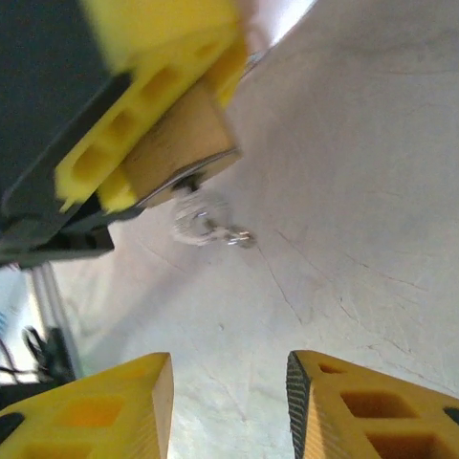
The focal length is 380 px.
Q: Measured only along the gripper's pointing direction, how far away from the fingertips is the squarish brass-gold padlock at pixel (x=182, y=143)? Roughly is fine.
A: 1 inch
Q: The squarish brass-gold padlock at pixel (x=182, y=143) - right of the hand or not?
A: no
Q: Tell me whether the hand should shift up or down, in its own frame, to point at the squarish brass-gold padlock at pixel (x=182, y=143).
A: up
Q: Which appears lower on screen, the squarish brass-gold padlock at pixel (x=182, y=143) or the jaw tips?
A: the jaw tips
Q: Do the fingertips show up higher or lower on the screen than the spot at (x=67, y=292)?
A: lower
